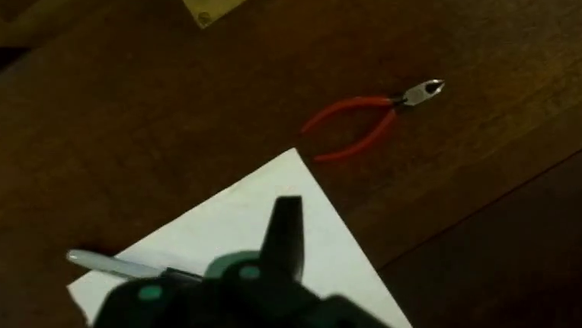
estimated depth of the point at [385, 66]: 0.48 meters
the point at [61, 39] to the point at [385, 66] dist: 0.29 meters
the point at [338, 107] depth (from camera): 0.49 meters
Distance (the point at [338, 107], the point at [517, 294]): 0.24 meters
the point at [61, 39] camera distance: 0.52 meters
